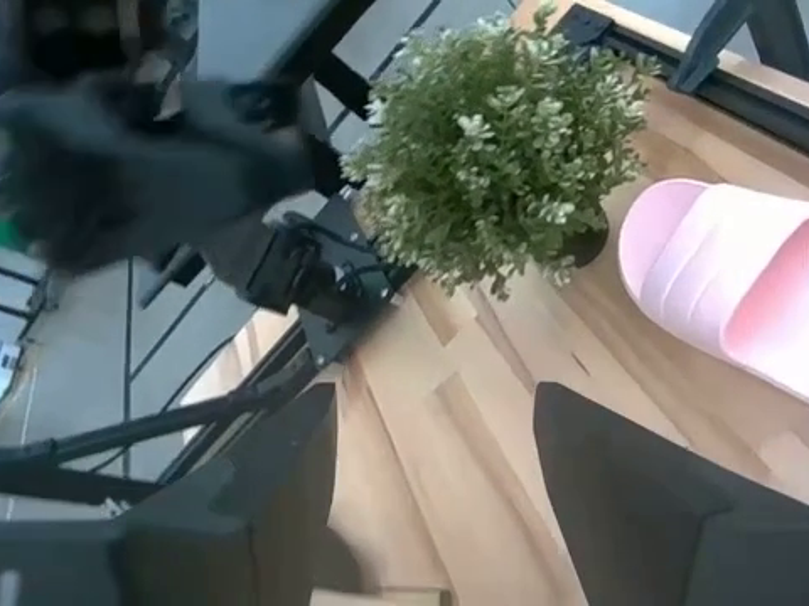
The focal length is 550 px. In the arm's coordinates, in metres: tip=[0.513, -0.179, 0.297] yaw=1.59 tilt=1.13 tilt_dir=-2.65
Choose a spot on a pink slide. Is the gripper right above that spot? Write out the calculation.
Pink slide: at (754, 276)
Spot straight below the gripper: (806, 562)
Gap right in the image ~ 0.038 m (as if seen from straight overhead; perspective puts the point's pixel left of the landing spot)
Gap up in the image ~ 0.131 m
Image right, in the arm's axes = (cos(yaw), sin(yaw)) = (cos(1.59), sin(1.59)) = (-0.019, 1.000)
Image up, in the arm's axes = (-sin(yaw), cos(yaw)) = (-1.000, -0.019)
Move = gap right * image right + gap up * image up = 0.038 * (-0.019, 1.000) + 0.131 * (-1.000, -0.019) = (-0.132, 0.036) m
Target = tip + move = (0.513, -0.179) + (-0.132, 0.036) = (0.381, -0.143) m
Distance to move = sqrt((-0.132)**2 + 0.036**2) = 0.137 m
Lined up (within 0.02 m)? 0.137 >= 0.02, so no
